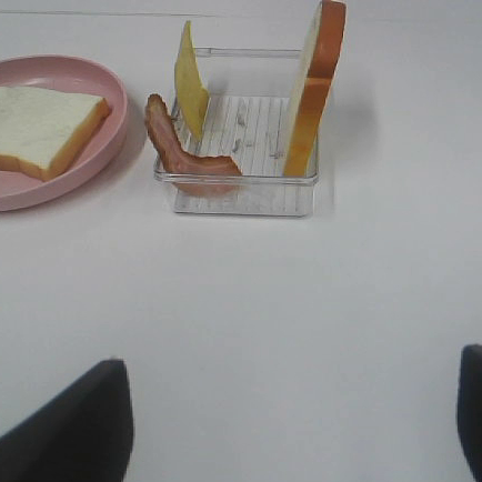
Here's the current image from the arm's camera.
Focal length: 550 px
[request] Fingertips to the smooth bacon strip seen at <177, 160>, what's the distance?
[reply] 35.5 centimetres from the fingertips.
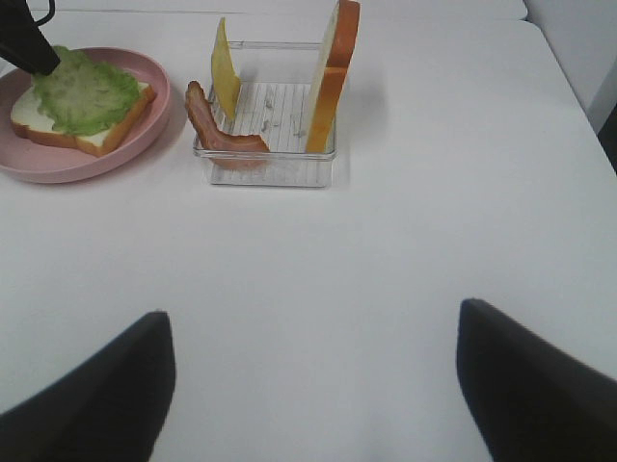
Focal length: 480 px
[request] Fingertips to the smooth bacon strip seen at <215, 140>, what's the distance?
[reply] 35.5 centimetres from the fingertips.
